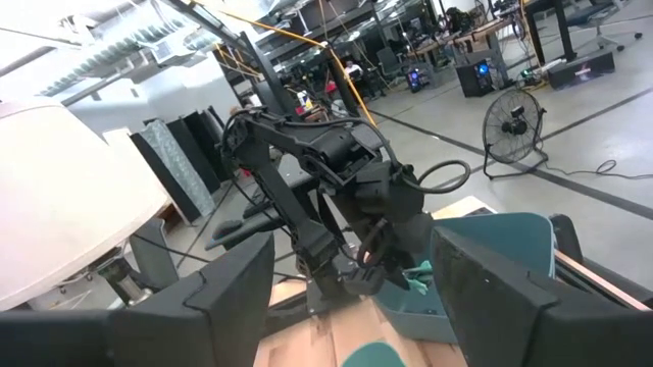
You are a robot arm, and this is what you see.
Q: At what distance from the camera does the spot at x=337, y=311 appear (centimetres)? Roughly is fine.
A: 68 centimetres
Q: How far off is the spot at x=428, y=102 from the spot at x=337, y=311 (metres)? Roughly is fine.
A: 5.25 metres
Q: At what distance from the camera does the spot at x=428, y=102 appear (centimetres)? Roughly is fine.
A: 538 centimetres
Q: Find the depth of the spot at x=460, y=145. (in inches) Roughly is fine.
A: 133 inches
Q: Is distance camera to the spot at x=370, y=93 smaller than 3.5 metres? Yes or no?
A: No
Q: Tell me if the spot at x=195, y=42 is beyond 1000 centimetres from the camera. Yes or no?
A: No
